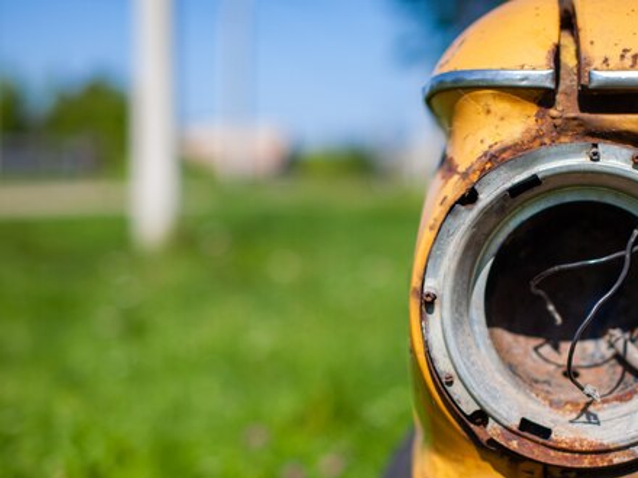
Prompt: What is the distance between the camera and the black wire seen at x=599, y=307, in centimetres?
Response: 90.3

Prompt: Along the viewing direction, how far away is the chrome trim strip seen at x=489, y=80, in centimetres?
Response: 90.5

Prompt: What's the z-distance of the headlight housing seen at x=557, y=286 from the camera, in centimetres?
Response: 94.9

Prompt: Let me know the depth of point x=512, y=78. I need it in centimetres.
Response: 89.8

